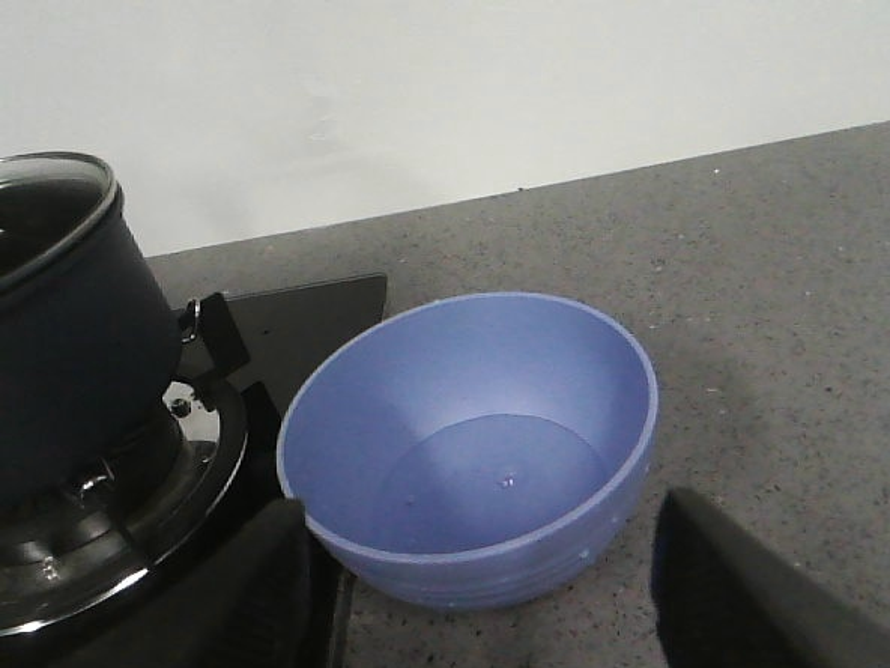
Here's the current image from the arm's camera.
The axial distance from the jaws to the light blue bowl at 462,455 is twenty-one centimetres.
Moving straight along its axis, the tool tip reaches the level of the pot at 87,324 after eighteen centimetres.
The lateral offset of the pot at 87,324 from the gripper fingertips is fifteen centimetres to the left.
